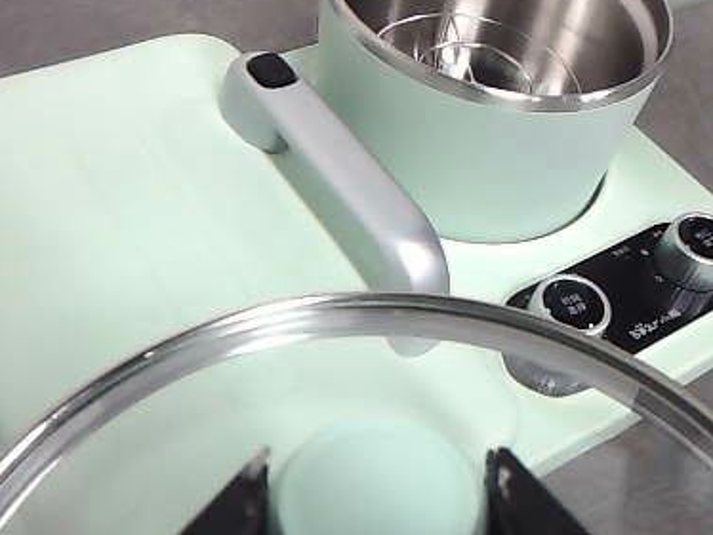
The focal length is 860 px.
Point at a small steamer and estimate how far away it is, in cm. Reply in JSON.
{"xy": [496, 0], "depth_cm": 44.8}
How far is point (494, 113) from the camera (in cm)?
33.8
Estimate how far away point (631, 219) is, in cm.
42.4
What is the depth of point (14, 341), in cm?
29.6
